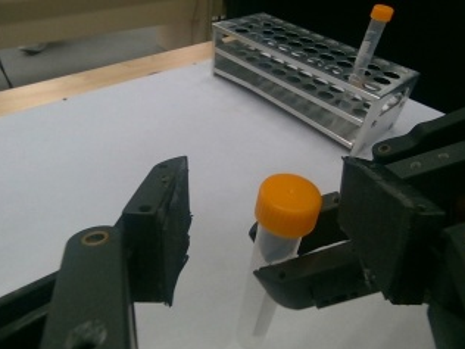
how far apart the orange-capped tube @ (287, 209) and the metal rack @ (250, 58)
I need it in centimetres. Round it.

36 centimeters

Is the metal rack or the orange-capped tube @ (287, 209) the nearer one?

the orange-capped tube

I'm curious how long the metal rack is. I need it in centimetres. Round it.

25 centimeters

